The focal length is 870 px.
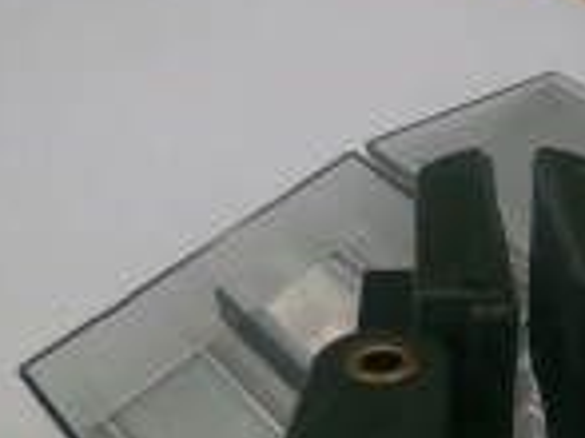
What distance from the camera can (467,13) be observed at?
0.419m

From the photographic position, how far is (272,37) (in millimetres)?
416

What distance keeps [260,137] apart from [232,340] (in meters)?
0.104

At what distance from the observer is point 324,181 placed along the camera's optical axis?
0.957ft

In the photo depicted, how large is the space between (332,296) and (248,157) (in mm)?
82

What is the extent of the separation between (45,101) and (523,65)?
0.215 meters

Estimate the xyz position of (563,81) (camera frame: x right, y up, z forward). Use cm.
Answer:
(12.2, 6.2, 37.5)

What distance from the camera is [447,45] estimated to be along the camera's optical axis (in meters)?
0.403

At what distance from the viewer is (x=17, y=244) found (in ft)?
1.121

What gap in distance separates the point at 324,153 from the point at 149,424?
133 millimetres

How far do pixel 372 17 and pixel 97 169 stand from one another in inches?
5.97

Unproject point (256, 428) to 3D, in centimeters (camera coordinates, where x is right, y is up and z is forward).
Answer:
(-1.0, -6.6, 28.2)

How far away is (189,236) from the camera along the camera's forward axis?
337mm

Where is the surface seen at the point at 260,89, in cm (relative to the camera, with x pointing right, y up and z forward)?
(-1.3, 5.8, 39.2)

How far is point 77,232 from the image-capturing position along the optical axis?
0.344 metres

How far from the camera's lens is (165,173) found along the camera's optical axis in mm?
361

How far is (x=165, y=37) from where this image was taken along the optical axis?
0.421 m

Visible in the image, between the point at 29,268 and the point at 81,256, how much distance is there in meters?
0.018
